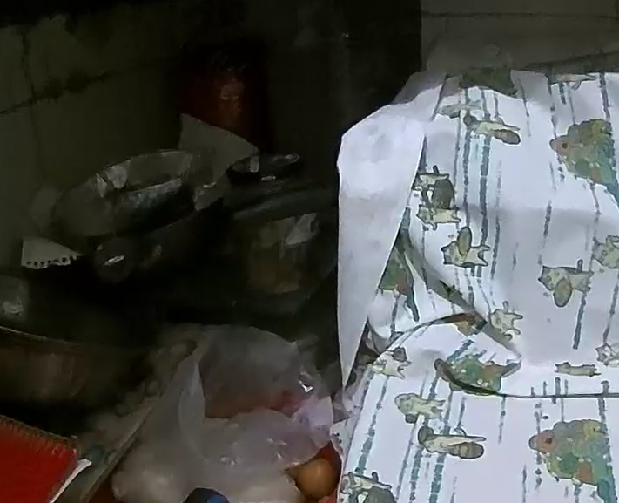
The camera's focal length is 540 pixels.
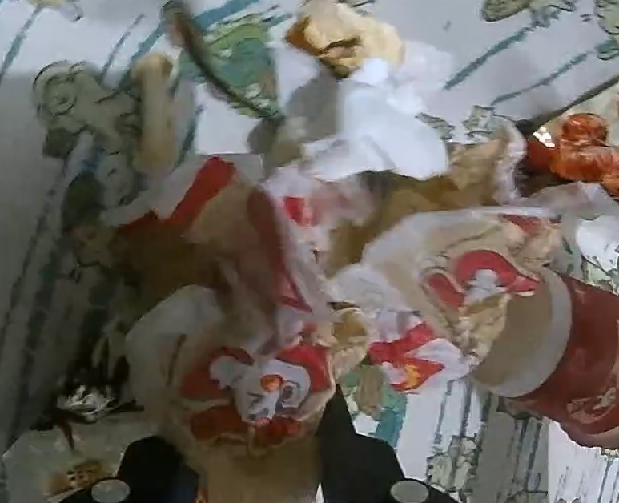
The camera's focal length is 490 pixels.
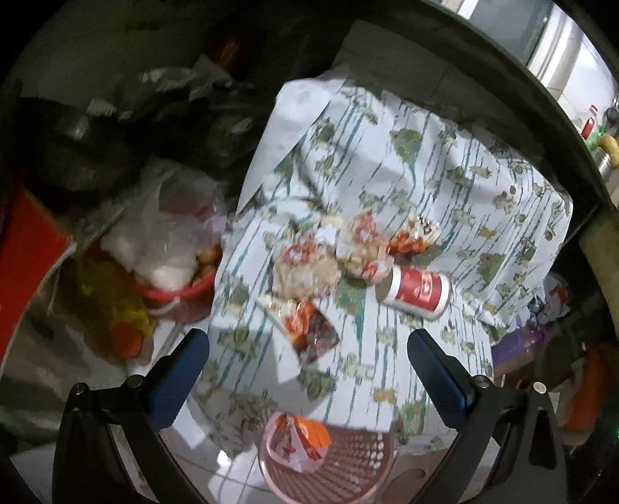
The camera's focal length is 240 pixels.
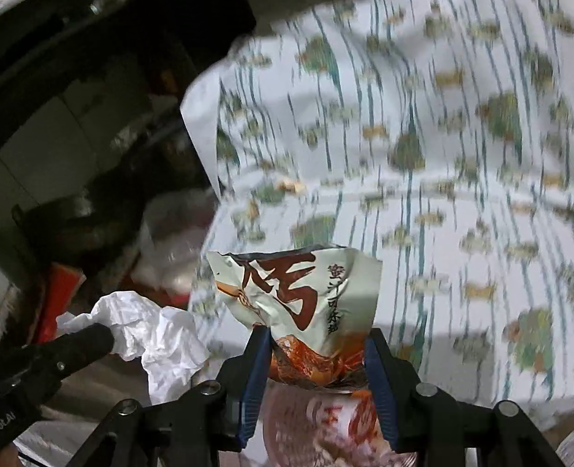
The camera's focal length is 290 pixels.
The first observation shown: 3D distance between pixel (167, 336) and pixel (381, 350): 273 millimeters.
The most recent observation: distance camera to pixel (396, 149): 385 millimeters.
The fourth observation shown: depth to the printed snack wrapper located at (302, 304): 105 millimeters.
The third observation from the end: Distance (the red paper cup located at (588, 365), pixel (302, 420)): 154 millimeters.
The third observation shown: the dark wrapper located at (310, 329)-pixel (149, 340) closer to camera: The dark wrapper located at (310, 329).
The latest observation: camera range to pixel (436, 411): 58 millimeters.
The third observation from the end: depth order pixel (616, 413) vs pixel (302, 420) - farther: Pixel (616, 413).
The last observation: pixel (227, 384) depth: 79 millimeters.
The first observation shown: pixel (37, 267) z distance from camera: 527 millimeters.
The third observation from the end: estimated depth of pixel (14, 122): 131 millimeters.
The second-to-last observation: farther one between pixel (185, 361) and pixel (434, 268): Pixel (434, 268).
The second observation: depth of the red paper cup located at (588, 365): 187 millimeters.
